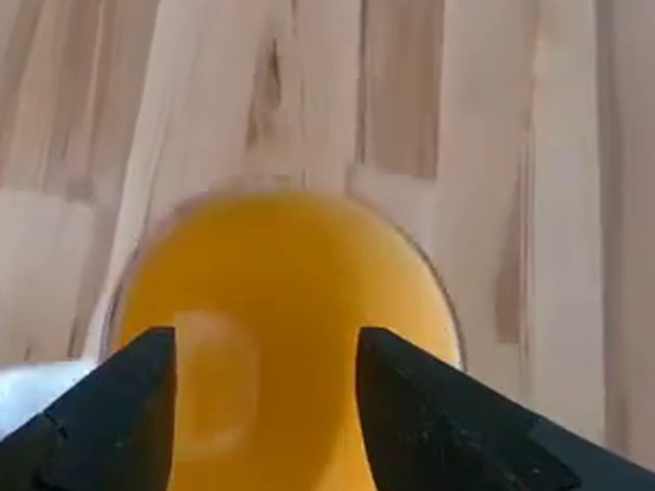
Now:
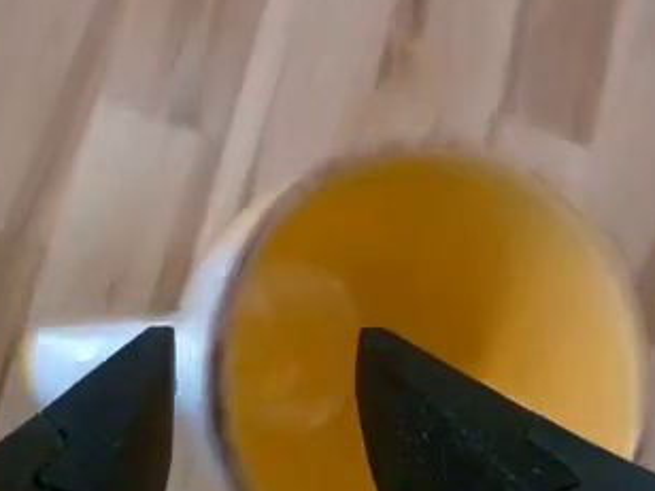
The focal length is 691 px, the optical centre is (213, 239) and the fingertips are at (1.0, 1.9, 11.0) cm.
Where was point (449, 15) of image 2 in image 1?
[301, 88]
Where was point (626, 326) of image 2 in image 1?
[455, 340]
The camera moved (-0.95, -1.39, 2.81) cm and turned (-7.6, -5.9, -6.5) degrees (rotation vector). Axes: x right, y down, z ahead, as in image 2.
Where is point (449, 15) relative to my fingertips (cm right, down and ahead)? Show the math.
In image 1: (301, 88)
Lens distortion: small
Without the rotation = (301, 88) rotated by (7.6, 5.9, 6.5) degrees = (402, 0)
Disparity in x = 402 - 449 = -47 px
Pixels from centre = 402 - 213 = 189 px
Depth = (focal length * move right - pixels from centre * move ahead) / disparity = (691 * (-0.95) - 189 * 2.81) / (-47) = (-656.45 - 531.09) / (-47) = -1187.54 / (-47) = 25.3 cm
Right of the camera = (x - centre x) * depth / focal length = (449 - 213) * 25.3 / 691 = 8.6 cm
Down from the camera = (y - centre y) * depth / focal length = (15 - 239) * 25.3 / 691 = -8.2 cm
From the fingertips = (right, down, depth) - fingertips = (8.6, -8.2, 25.3) - (1.0, 1.9, 11.0) = (7.6, -10.1, 14.3) cm
Between the fingers? no
